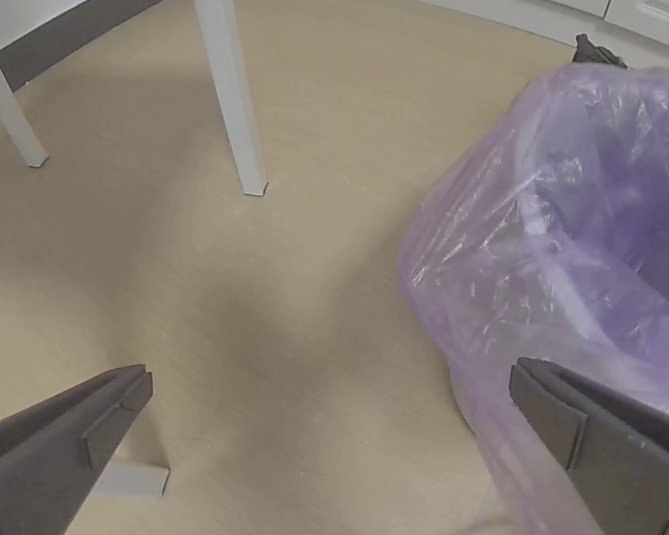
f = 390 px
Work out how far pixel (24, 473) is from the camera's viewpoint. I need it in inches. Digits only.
2.1
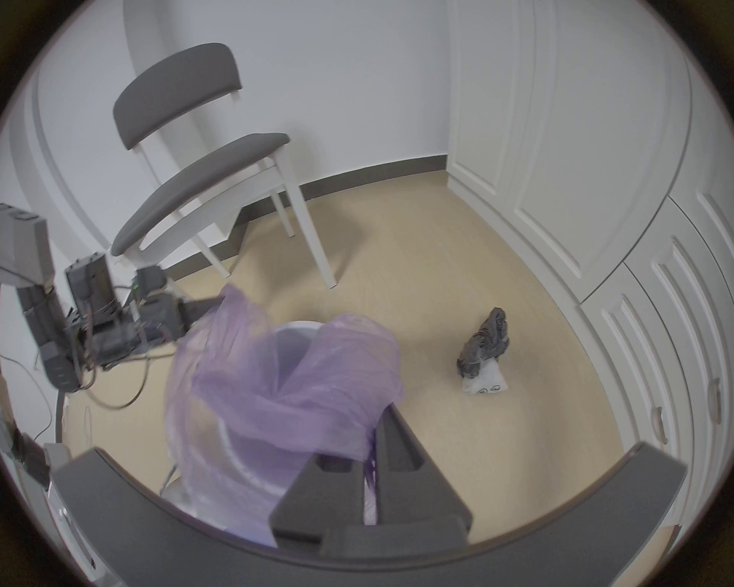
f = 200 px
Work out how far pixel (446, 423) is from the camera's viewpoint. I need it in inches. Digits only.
14.5
